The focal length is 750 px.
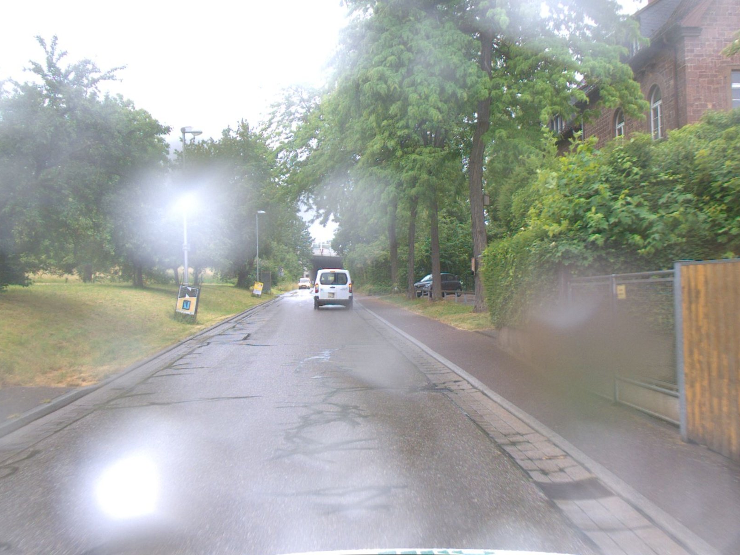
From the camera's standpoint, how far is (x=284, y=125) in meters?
46.4

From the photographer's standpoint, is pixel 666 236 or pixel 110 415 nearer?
pixel 110 415

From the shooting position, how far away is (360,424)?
25.5ft

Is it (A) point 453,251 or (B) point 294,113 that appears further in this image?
(A) point 453,251

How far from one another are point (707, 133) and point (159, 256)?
83.5 ft

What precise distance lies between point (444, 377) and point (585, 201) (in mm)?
3334

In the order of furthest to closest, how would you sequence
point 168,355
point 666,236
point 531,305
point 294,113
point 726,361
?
point 294,113
point 168,355
point 531,305
point 666,236
point 726,361

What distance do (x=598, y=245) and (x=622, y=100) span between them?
11702 millimetres

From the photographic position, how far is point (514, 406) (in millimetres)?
8786

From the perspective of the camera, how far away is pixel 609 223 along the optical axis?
33.4 feet

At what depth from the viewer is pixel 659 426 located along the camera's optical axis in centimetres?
726

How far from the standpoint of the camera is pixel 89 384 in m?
11.6

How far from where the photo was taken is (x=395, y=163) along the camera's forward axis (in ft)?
94.3

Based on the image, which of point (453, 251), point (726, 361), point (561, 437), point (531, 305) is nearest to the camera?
point (726, 361)

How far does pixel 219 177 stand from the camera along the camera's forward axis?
62645 mm

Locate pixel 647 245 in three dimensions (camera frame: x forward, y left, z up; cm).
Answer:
(1020, -384, 42)

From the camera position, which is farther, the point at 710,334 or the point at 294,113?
the point at 294,113

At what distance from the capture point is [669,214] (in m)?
10.1

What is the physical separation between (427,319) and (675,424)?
662 inches

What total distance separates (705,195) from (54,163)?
13.5m

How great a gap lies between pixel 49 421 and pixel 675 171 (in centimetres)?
909

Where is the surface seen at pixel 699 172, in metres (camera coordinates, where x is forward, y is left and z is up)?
(10.30, -4.61, 1.40)

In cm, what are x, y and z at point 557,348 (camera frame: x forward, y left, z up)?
(1068, -270, -98)
